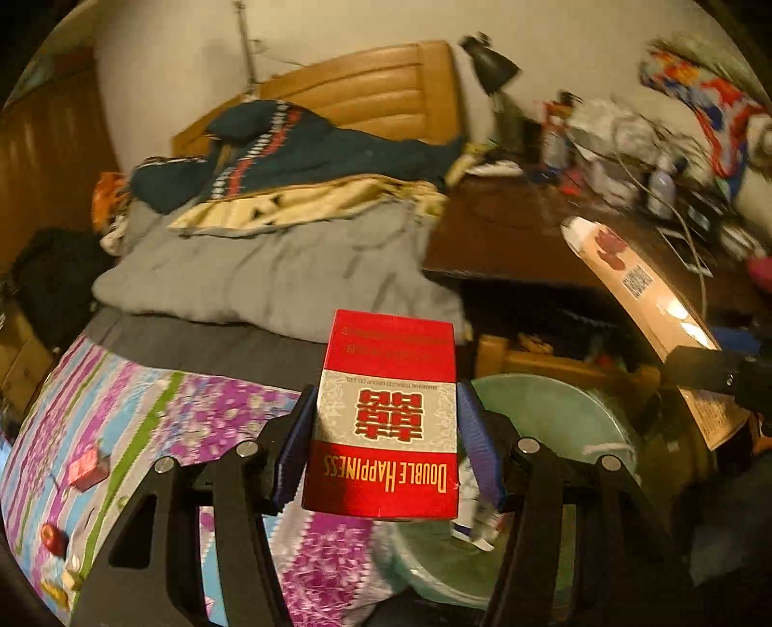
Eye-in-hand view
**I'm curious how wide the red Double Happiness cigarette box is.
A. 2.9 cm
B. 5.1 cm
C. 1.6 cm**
B.

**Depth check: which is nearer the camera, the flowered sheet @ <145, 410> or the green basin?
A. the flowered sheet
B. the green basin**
B.

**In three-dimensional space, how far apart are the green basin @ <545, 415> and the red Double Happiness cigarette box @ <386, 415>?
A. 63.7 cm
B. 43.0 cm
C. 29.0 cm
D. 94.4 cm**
C.

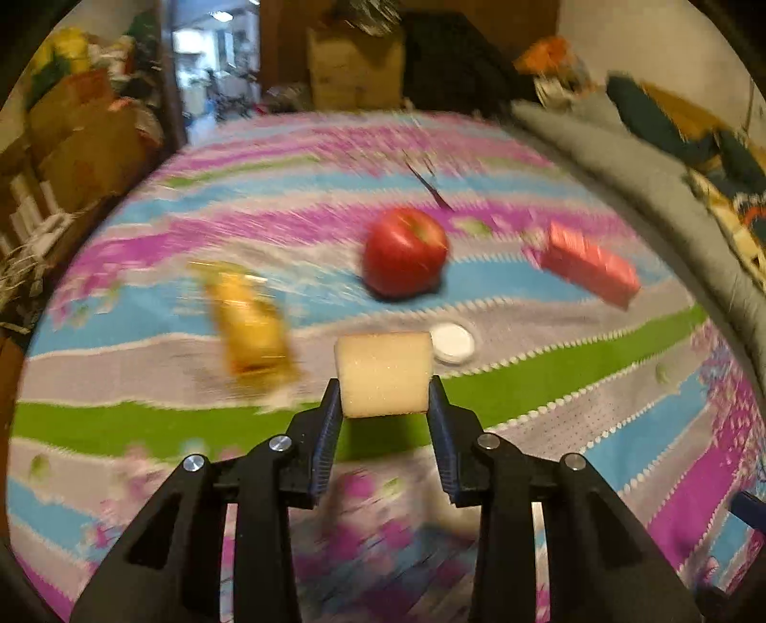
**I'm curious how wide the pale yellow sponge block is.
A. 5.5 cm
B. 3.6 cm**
B.

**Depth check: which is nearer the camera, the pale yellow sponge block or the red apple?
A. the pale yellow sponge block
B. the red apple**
A.

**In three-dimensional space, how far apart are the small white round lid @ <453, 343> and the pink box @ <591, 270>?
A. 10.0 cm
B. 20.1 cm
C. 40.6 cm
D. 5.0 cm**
B.

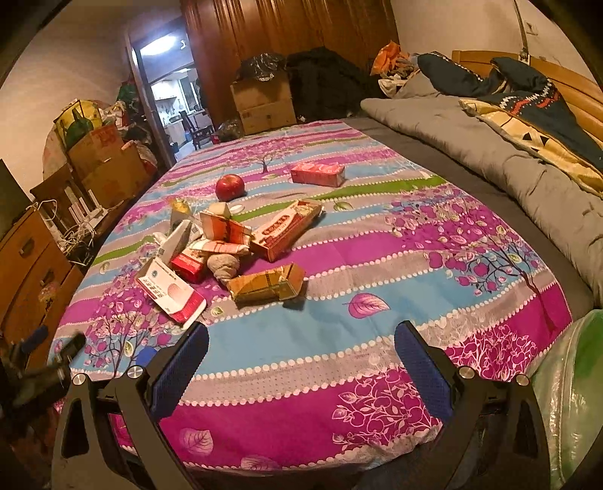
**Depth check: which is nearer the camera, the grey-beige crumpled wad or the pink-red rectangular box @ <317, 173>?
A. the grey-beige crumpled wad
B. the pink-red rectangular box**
A.

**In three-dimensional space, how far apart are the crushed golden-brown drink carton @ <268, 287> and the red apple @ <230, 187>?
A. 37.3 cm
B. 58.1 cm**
A.

